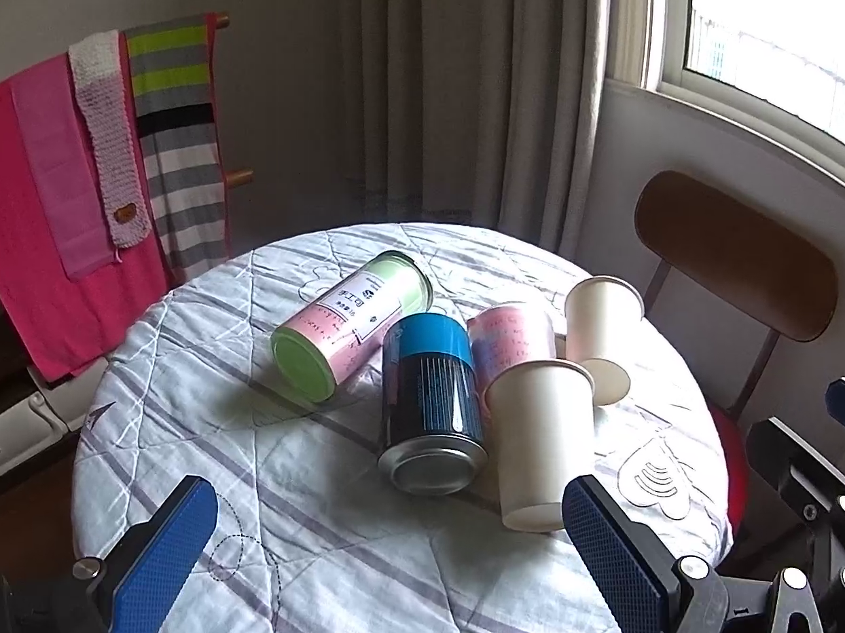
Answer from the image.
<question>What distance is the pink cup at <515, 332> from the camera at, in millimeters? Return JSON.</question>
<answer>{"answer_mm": 280}</answer>
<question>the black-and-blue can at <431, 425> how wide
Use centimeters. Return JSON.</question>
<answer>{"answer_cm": 5.7}</answer>
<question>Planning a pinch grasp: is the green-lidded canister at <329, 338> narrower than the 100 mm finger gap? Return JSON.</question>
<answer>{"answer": true}</answer>
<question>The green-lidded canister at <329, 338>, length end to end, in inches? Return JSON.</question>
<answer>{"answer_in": 5.6}</answer>
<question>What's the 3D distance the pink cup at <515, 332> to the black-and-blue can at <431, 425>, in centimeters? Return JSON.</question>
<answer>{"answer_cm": 10.3}</answer>
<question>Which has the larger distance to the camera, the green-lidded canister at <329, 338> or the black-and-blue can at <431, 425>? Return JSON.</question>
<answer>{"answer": "green-lidded canister"}</answer>
